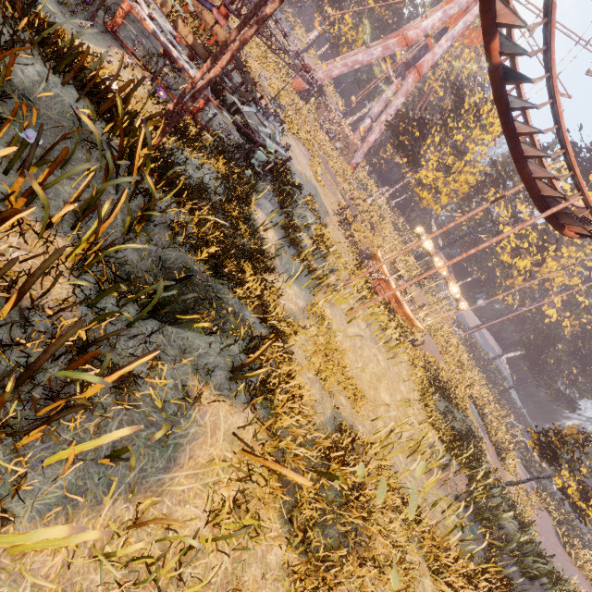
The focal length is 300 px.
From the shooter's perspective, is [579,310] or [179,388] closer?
[179,388]

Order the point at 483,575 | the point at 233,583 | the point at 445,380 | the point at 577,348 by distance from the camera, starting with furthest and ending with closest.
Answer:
the point at 577,348 > the point at 445,380 > the point at 483,575 > the point at 233,583

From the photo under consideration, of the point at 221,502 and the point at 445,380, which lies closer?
the point at 221,502

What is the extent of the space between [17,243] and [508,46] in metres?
12.2

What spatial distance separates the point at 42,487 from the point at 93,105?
607cm

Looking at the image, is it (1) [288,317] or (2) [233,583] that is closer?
(2) [233,583]

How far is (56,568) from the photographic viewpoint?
2488 mm

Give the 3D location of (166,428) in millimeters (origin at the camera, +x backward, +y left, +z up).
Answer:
(-3070, 1338, -1377)

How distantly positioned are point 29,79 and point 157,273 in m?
3.32

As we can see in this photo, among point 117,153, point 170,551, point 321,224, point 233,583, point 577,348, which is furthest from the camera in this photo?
point 577,348

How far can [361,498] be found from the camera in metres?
5.64

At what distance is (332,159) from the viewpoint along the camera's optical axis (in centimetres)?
4172

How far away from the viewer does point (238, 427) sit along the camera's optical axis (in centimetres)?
416

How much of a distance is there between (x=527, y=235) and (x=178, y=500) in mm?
52383

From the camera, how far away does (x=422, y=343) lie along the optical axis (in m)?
24.2

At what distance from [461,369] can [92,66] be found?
34883 mm

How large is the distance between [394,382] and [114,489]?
517 inches

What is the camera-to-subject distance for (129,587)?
2717 mm

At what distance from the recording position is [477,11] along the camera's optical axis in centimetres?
3856

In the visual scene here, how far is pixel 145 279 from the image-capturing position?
5090 mm

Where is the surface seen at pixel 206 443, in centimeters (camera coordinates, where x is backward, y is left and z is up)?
(-382, 115, -190)

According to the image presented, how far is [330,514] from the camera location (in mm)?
5020

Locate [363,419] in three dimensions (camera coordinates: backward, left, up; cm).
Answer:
(-1033, -234, -431)
